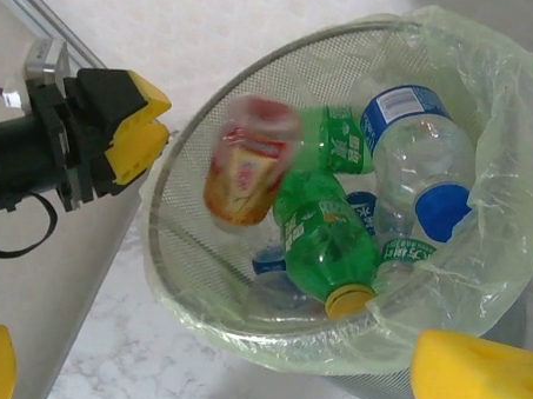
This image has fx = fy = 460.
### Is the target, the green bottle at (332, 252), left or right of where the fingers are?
right

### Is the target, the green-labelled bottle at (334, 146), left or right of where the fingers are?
right

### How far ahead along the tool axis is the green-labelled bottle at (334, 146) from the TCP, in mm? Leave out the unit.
291

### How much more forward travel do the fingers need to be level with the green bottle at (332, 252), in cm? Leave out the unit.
18.1

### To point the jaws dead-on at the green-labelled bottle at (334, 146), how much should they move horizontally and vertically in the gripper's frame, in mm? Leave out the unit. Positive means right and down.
100, 69

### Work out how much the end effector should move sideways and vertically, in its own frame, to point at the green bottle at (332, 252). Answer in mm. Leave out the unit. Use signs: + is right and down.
76, 99

